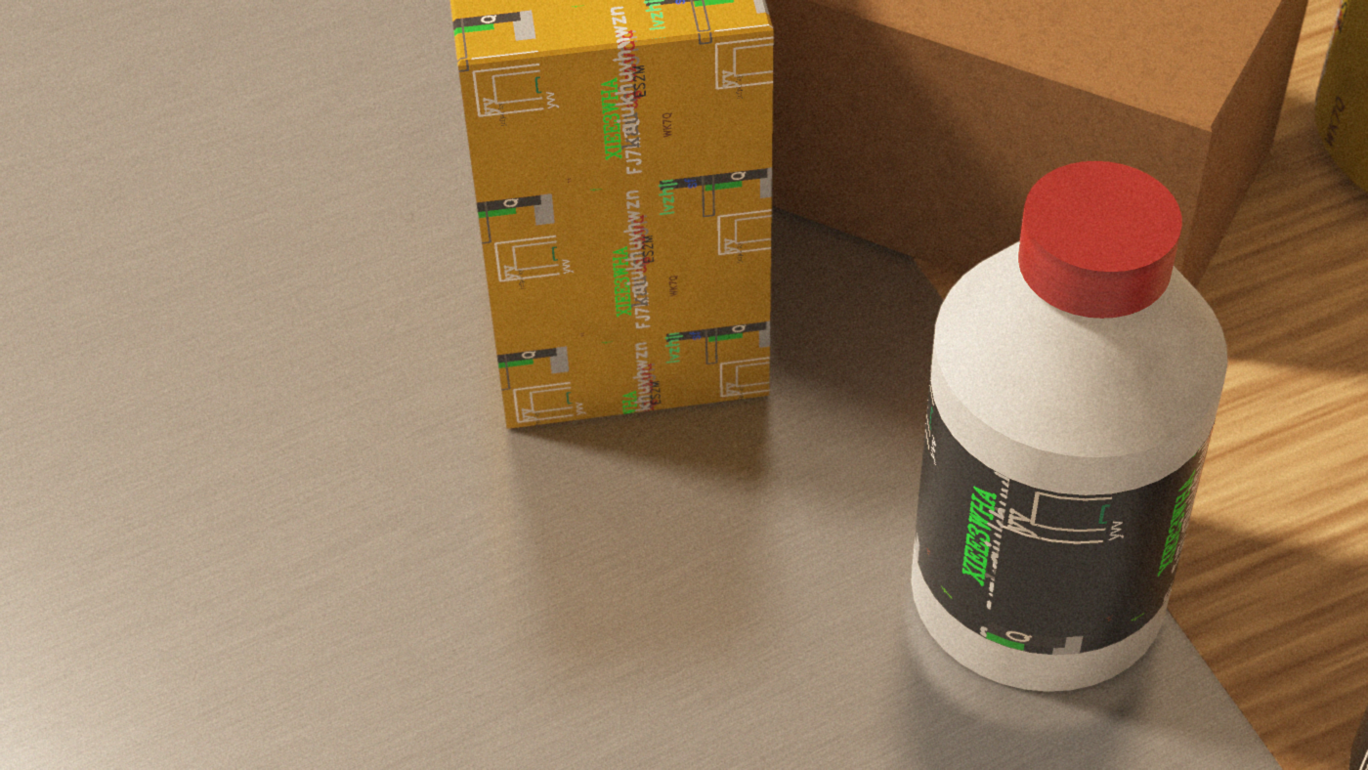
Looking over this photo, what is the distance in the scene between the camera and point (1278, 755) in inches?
18.79

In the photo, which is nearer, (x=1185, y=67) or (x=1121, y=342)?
(x=1121, y=342)

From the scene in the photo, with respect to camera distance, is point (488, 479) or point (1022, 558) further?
point (488, 479)

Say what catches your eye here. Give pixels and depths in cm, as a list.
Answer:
- bottle (1065,436): 42.5 cm

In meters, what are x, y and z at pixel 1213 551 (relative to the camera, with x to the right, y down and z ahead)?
(0.126, 0.040, 0.514)

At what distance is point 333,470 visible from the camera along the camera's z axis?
536mm

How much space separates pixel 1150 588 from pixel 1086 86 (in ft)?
0.395

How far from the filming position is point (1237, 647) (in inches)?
19.53

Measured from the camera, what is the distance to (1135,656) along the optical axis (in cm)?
49.2

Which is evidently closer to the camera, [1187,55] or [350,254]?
[1187,55]

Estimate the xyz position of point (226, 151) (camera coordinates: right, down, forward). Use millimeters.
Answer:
(-129, -66, 612)

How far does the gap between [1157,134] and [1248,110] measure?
0.143 ft

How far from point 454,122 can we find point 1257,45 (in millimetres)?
226

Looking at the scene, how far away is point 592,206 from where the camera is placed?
1.603 feet

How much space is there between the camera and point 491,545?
0.520m

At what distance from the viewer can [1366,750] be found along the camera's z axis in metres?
0.454

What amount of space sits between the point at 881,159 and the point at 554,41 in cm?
12.9

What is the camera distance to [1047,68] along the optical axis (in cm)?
51.2
